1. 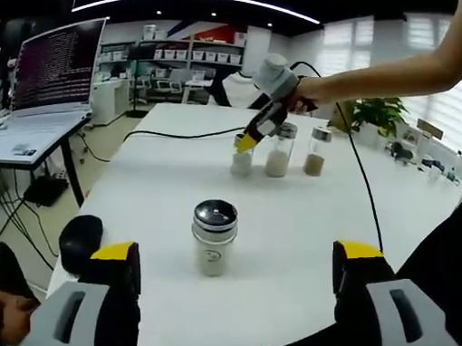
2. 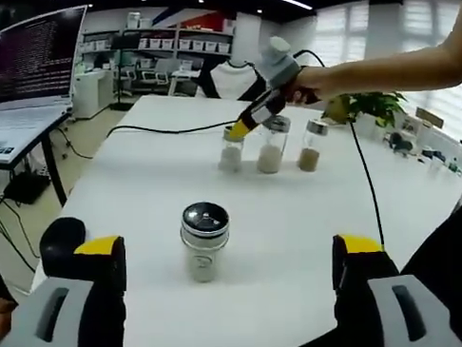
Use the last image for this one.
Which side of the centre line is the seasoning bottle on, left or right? right
